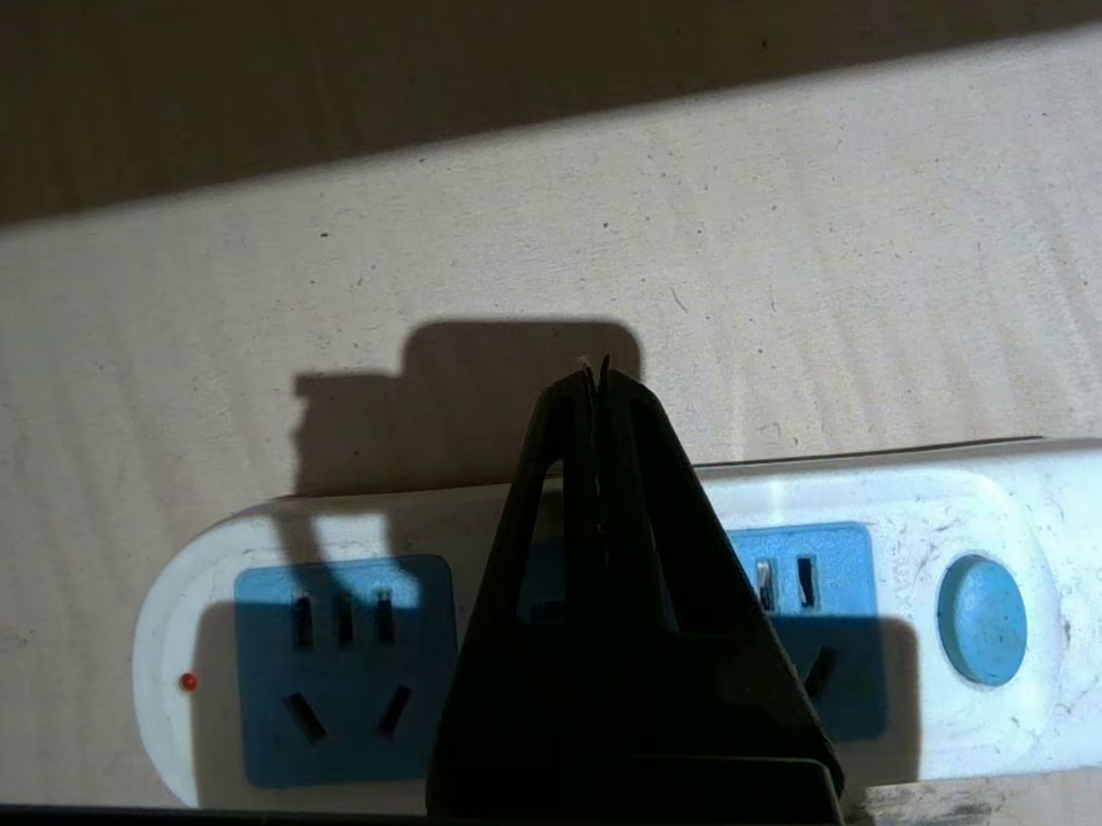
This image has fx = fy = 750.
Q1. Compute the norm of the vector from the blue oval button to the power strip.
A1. 0.7 inches

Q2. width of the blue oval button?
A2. 0.6 inches

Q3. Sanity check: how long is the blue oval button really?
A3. 0.8 inches

